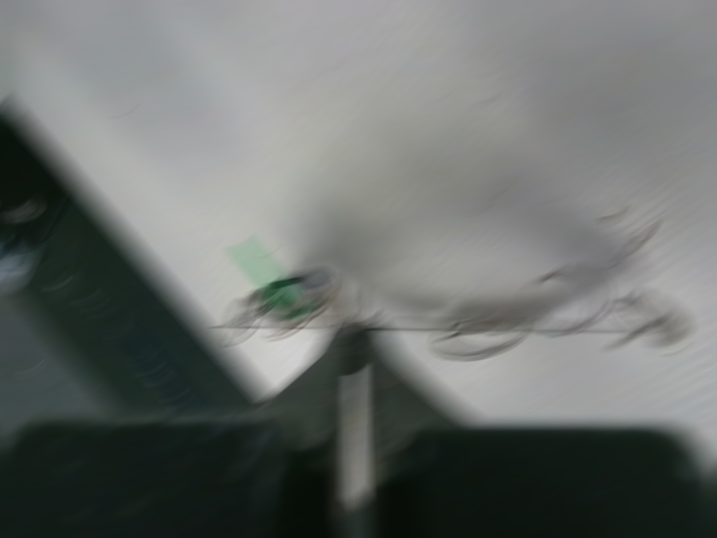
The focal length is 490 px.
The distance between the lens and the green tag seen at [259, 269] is 11.3 inches.
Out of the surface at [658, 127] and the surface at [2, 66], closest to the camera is the surface at [658, 127].
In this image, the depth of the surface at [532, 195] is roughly 9.0 inches.
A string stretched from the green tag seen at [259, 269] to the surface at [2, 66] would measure 9.1 inches.
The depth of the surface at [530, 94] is 8.6 inches.
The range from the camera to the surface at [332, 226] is 10.7 inches.
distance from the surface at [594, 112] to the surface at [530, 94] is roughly 1.1 inches
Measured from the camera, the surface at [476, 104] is 9.0 inches away.
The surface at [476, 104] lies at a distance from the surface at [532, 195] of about 2.0 inches.
